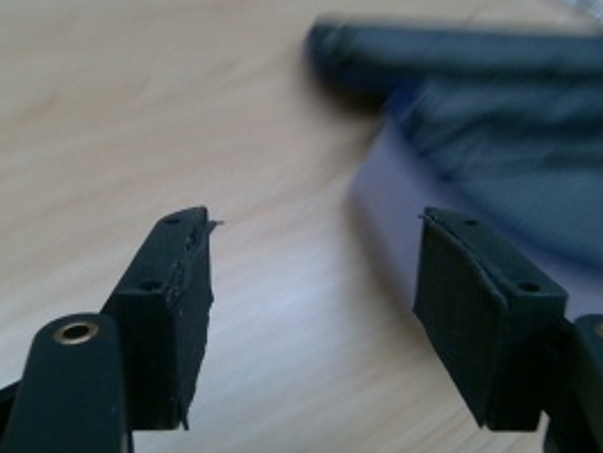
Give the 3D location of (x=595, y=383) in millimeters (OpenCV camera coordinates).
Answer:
(36, 20, 64)

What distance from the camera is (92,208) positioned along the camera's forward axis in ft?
0.65

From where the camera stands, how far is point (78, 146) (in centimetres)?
21.7

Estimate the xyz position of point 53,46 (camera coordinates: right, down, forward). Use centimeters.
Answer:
(-13.6, -9.8, 25.8)

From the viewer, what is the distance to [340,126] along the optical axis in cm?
25.8

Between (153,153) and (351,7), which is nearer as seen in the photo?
(153,153)

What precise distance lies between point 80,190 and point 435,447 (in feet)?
0.55

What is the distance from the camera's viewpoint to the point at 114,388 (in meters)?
0.06

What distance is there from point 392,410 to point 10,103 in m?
0.22

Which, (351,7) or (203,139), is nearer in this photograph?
(203,139)

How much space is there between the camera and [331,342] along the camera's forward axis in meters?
0.18

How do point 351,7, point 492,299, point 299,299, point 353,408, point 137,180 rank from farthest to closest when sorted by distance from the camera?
point 351,7
point 137,180
point 299,299
point 353,408
point 492,299

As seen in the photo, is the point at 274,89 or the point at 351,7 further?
the point at 351,7

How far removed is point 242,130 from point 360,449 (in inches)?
5.99

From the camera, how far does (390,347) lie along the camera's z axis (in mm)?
182

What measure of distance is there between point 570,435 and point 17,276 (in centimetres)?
17.5

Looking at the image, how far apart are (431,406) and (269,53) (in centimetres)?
20.9

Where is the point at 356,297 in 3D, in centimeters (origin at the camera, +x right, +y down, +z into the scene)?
(2.1, 2.7, 19.3)

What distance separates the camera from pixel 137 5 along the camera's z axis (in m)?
0.30

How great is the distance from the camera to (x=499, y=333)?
0.08 meters

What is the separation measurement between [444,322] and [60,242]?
15.1 cm

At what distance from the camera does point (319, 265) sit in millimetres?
200

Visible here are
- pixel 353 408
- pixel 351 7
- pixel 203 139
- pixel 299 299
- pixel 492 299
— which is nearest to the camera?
pixel 492 299
